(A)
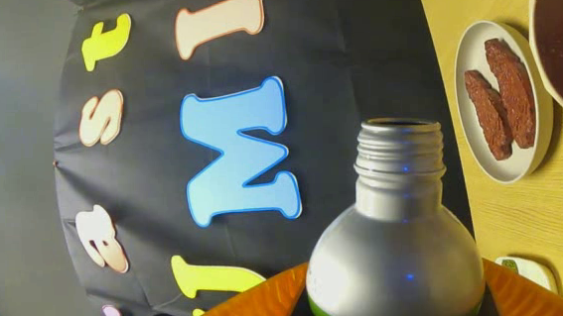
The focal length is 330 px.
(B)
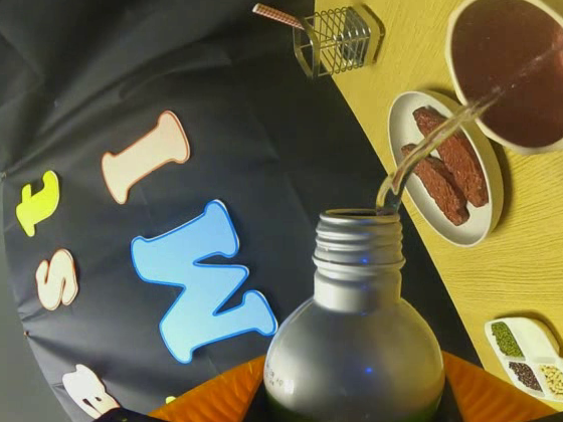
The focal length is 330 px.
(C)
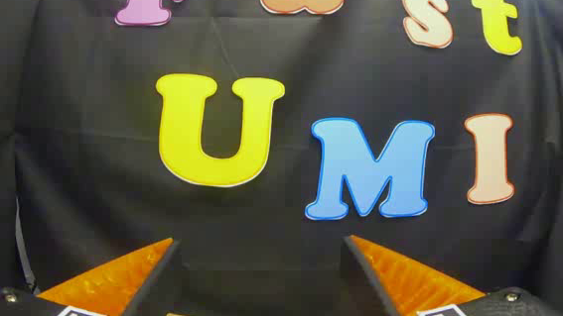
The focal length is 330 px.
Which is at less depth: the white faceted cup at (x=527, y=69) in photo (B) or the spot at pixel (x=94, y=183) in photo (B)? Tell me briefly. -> The white faceted cup at (x=527, y=69) in photo (B), it seems.
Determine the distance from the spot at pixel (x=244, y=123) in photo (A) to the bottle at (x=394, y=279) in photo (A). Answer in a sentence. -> That's roughly 62.8 centimetres.
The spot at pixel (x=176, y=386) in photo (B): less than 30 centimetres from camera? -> no
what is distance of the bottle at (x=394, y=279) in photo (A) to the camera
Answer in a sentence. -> It's about 8.6 centimetres away.
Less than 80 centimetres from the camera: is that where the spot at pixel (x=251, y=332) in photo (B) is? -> yes
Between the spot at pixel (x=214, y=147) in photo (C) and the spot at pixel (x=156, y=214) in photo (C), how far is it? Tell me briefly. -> Somewhere around 23.9 centimetres.
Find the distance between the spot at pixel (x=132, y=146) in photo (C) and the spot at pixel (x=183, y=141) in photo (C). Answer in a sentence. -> The distance is about 13.2 centimetres.
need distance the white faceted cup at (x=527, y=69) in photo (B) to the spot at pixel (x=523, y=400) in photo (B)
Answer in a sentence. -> I'd say 16.3 centimetres.
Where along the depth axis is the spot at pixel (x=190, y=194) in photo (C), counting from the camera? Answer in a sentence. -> That's 74.8 centimetres.
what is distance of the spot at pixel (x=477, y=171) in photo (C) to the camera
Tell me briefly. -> Roughly 78.8 centimetres from the viewpoint.
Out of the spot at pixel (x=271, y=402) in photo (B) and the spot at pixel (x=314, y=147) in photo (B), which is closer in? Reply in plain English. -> The spot at pixel (x=271, y=402) in photo (B), by the look of it.
